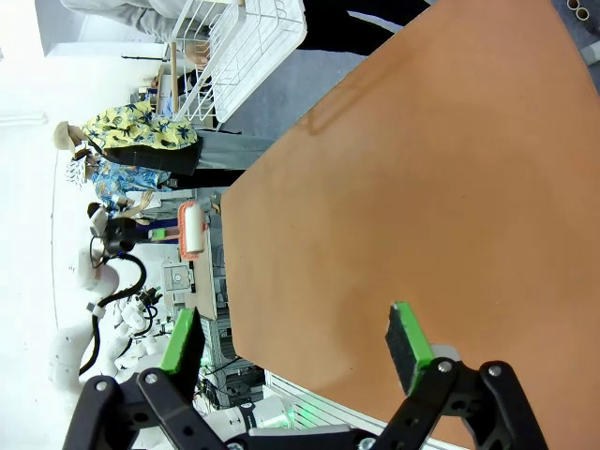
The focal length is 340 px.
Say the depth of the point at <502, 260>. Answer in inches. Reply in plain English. 13 inches or so.
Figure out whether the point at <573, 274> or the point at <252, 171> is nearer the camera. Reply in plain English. Closer: the point at <573, 274>
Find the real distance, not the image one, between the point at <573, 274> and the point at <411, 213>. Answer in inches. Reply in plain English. About 10 inches apart.
